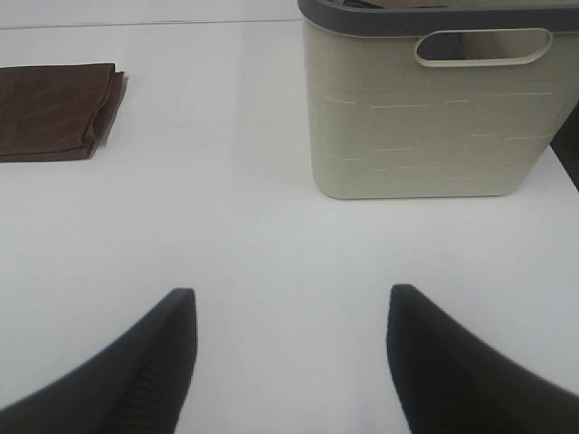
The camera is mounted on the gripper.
closer to viewer the point at <504, 268> vs the point at <448, 94>	The point at <448, 94>
the point at <536, 300> distance from viewpoint	38.5 cm
distance camera to the point at <354, 240>	42.6 cm
the point at <526, 168> z distance from camera	41.9 cm
depth at the point at <19, 379>	35.0 cm
Distance (the point at <12, 89>, the point at <526, 168>)	59.0 cm
the point at <12, 89> z distance from camera	56.7 cm
